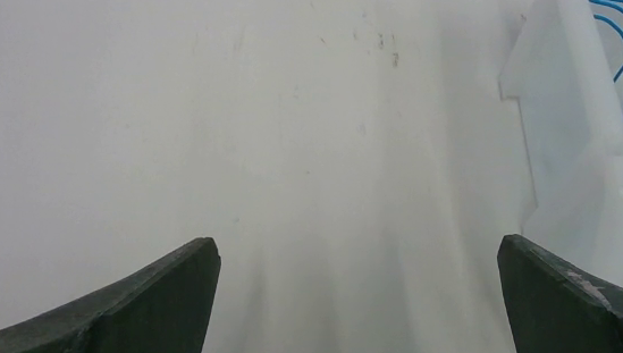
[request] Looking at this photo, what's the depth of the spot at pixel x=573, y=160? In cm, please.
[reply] 18.3 centimetres.
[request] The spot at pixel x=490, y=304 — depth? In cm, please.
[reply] 20.1 centimetres.
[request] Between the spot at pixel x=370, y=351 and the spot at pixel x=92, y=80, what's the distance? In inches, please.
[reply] 8.0 inches.
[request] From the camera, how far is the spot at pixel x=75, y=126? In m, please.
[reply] 0.260 metres.
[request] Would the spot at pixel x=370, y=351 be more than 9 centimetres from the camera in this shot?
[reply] Yes.
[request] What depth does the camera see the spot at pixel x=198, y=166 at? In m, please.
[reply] 0.244 metres.
